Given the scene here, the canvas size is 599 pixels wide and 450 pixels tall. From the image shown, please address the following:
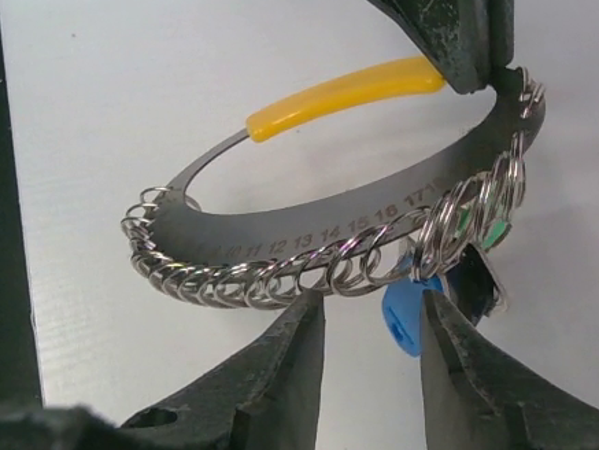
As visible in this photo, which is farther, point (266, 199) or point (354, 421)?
point (266, 199)

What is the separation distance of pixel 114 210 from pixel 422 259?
0.164 metres

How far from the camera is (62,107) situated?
0.917ft

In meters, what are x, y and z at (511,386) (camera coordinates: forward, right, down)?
(0.085, 0.032, 0.024)

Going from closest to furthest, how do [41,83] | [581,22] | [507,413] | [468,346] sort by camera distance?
[507,413] < [468,346] < [41,83] < [581,22]

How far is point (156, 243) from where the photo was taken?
174 mm

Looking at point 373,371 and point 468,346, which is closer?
point 468,346

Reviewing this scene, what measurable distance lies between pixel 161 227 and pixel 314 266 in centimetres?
5.8

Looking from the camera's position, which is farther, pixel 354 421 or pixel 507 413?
pixel 354 421

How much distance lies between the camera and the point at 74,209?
0.851ft

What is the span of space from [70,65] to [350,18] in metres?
0.137

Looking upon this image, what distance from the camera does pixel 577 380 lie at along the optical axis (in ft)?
0.757

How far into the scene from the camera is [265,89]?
286 mm

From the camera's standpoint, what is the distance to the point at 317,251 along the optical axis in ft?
0.462

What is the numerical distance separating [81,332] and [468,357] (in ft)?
0.592

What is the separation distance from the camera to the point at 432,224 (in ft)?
0.434

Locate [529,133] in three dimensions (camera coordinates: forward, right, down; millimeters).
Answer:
(142, 58, -23)

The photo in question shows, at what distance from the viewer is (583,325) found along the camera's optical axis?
0.241 m

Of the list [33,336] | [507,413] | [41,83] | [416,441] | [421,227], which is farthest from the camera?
[41,83]

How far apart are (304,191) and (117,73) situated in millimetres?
105

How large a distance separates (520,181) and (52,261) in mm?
189

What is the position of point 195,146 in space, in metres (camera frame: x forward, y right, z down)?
(0.273, -0.045, -0.035)

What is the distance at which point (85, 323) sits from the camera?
240 millimetres
